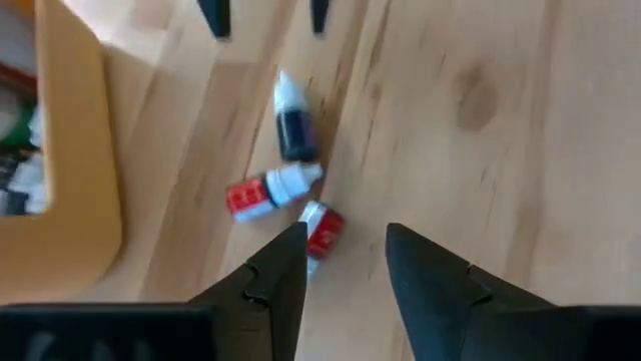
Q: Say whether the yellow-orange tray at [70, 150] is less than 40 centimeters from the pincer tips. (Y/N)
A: Y.
